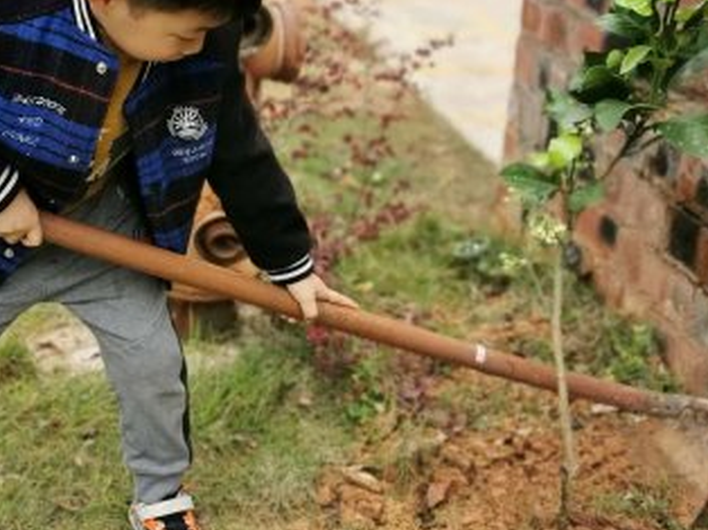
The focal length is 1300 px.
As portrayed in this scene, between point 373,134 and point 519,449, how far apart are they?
1831 millimetres

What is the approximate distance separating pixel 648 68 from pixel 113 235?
0.99m

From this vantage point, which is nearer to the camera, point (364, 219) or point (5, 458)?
point (5, 458)

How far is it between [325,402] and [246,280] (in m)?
0.71

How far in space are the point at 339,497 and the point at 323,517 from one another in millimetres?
67

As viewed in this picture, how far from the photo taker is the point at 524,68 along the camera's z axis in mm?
3572

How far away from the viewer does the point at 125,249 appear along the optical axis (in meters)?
2.09

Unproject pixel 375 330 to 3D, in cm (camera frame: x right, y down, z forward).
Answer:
(4, 12, 236)

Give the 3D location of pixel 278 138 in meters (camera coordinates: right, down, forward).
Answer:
(-0.25, -0.41, 4.21)

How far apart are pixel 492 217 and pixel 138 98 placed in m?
1.89

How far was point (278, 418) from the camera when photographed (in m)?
2.82

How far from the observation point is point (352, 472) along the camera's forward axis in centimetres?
265

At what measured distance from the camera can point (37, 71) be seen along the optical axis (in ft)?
6.32

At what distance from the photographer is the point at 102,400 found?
281 cm

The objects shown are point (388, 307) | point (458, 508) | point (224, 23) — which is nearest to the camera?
point (224, 23)

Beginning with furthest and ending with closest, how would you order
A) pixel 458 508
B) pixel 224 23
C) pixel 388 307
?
1. pixel 388 307
2. pixel 458 508
3. pixel 224 23

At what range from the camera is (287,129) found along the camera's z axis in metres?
4.24

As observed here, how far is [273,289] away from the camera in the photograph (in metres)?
2.28

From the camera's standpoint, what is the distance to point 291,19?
2.76 metres

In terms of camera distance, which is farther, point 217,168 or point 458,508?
point 458,508

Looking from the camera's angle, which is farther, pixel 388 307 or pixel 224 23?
pixel 388 307

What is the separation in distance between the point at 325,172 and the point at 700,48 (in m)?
1.93

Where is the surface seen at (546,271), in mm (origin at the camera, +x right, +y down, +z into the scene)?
(491, 17, 3390)
